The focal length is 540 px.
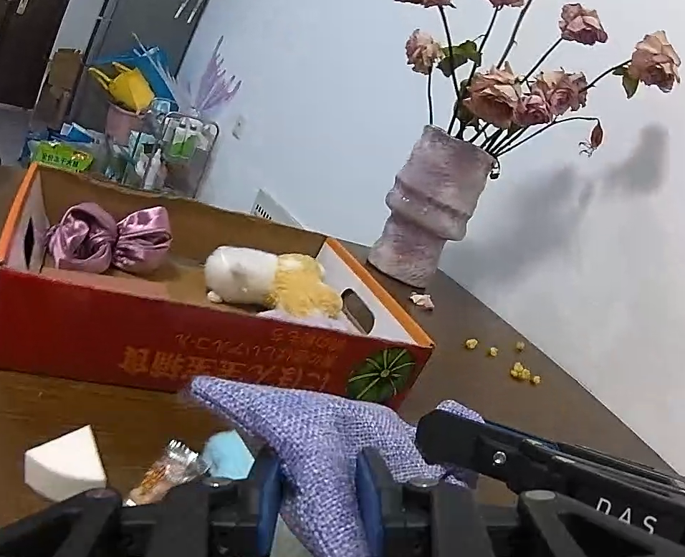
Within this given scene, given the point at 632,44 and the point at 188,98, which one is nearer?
the point at 632,44

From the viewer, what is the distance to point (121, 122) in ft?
8.25

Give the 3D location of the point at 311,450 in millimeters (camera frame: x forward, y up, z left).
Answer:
(152, -50, 9)

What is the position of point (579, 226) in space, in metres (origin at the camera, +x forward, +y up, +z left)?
(0.834, 0.092, -0.396)

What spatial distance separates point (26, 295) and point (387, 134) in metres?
1.12

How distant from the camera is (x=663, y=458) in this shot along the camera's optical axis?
64.6 centimetres

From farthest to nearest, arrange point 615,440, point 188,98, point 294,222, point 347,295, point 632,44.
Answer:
point 188,98, point 294,222, point 632,44, point 615,440, point 347,295

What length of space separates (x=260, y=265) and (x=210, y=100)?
6.814 ft

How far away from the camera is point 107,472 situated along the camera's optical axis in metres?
0.25

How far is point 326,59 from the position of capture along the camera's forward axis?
1592 millimetres

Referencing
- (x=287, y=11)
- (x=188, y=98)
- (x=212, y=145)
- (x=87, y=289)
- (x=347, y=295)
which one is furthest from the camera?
(x=188, y=98)

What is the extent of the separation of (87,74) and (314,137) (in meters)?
1.88

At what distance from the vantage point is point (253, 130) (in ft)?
6.29

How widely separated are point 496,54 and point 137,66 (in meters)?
2.13

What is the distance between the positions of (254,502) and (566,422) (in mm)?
598

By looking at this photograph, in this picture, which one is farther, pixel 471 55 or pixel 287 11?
pixel 287 11

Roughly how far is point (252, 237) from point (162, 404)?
26.2 cm

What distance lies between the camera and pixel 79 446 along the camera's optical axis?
0.769ft

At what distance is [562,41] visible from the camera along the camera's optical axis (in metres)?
0.89

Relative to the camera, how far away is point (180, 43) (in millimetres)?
2808

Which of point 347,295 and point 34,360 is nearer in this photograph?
point 34,360

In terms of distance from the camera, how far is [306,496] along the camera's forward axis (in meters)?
0.14

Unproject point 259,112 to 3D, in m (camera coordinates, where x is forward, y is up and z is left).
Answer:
(1.897, 0.614, 0.299)
